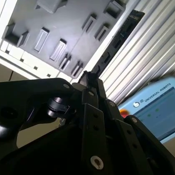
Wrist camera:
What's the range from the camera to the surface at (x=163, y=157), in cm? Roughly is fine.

About 9 cm from the camera.

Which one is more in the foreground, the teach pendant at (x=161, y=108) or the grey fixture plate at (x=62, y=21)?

The grey fixture plate is nearer the lens.

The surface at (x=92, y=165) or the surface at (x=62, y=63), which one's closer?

The surface at (x=92, y=165) sits closer.

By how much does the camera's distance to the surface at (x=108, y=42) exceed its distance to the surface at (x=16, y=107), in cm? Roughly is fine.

The surface at (x=108, y=42) sits 34 cm further back.

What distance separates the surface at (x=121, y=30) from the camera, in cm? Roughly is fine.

16 cm or so.

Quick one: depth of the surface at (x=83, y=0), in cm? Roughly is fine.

Its depth is about 36 cm.

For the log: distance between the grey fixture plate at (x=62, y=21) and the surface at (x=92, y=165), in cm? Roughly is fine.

~37 cm

